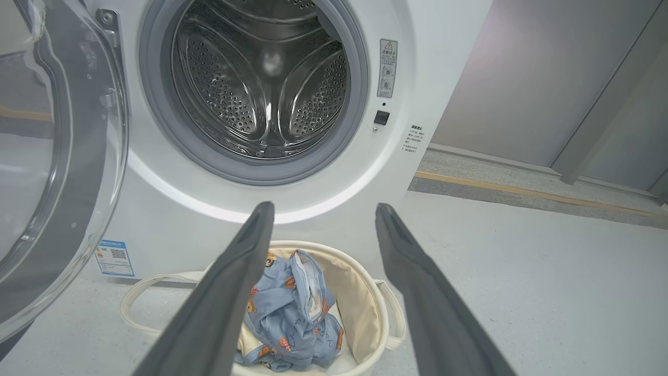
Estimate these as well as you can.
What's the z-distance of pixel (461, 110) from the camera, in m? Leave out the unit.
1.350
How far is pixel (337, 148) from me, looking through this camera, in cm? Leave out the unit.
44.7
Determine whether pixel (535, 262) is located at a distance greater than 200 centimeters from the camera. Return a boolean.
False
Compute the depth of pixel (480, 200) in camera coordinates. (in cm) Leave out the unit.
127.6
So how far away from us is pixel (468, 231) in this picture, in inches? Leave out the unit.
40.9
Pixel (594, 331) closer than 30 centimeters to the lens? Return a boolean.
False
